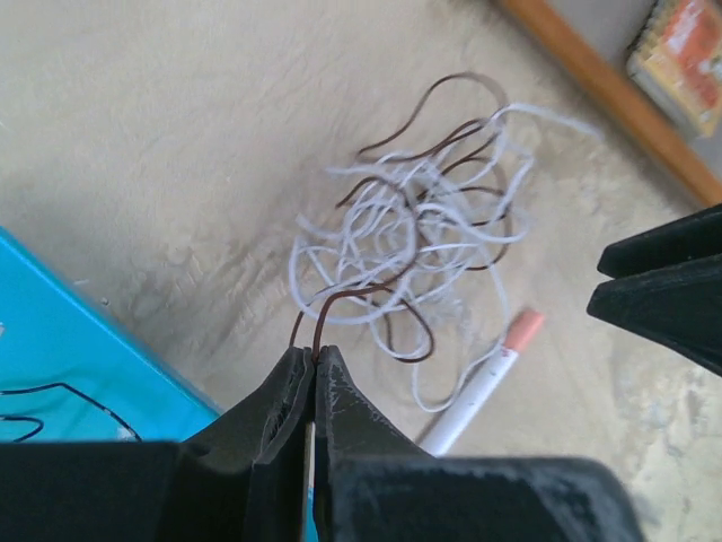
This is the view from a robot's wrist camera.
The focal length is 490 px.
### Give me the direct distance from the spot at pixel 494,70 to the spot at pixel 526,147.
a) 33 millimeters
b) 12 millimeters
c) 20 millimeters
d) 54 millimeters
d

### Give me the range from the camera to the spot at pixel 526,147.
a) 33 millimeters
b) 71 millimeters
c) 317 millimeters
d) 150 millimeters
c

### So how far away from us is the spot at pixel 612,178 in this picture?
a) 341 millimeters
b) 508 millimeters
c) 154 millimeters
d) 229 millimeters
a

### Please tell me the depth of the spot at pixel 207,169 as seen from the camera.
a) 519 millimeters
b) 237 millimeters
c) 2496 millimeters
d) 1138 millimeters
b

